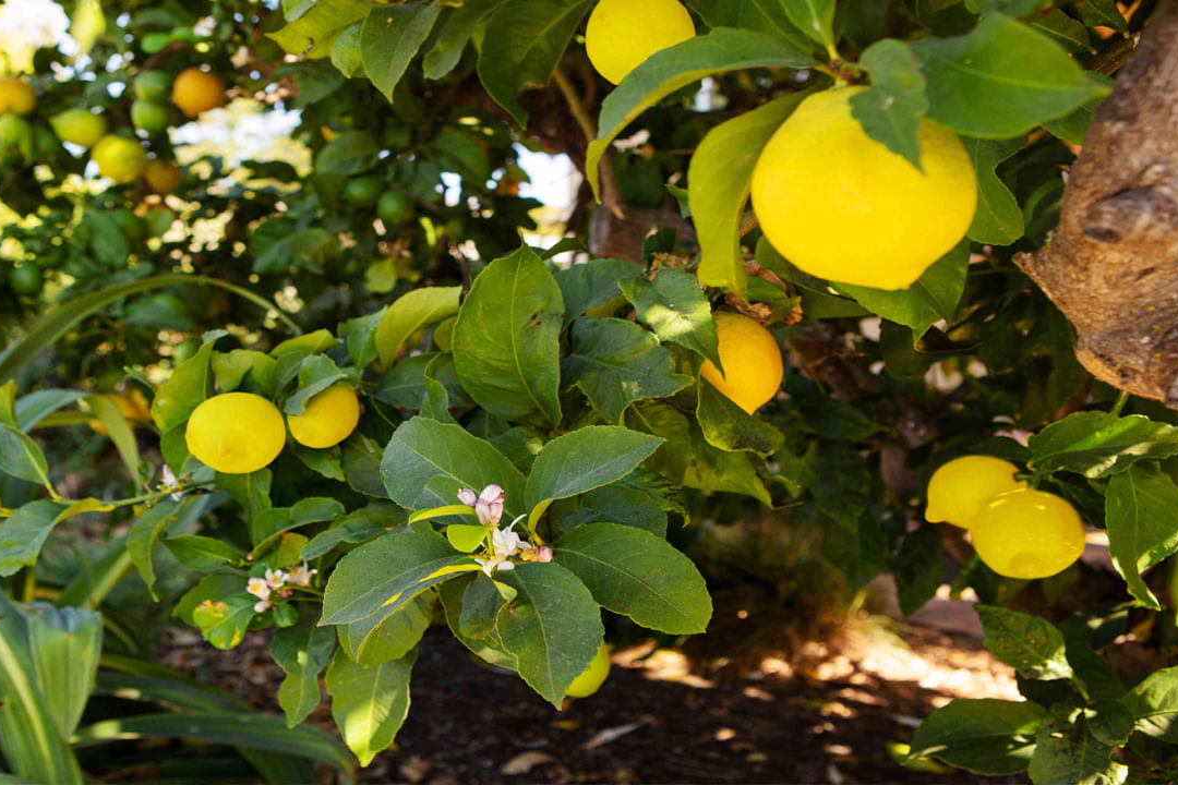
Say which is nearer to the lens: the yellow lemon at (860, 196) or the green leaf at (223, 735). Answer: the yellow lemon
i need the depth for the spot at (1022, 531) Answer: approx. 53.6 cm
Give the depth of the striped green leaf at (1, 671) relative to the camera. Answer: approx. 84.2 cm
